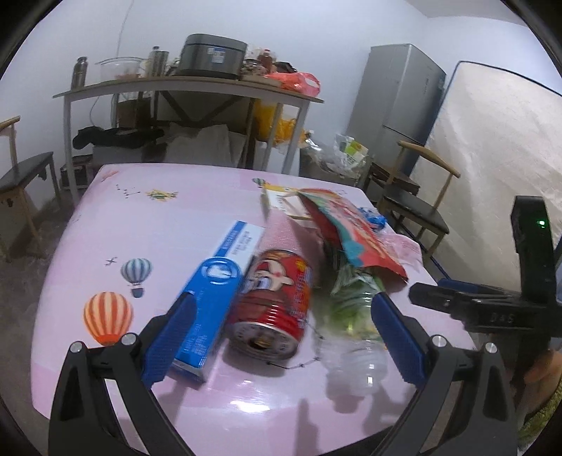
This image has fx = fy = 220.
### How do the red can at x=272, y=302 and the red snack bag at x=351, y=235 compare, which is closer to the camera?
the red can

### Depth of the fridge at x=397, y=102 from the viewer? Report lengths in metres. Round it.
1.34 metres

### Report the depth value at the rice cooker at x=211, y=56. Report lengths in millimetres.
571 millimetres

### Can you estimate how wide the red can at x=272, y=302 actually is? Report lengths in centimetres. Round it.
6 centimetres

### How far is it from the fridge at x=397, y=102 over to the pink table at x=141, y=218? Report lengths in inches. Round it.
75 inches

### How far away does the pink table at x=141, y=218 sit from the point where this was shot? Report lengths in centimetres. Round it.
29 centimetres

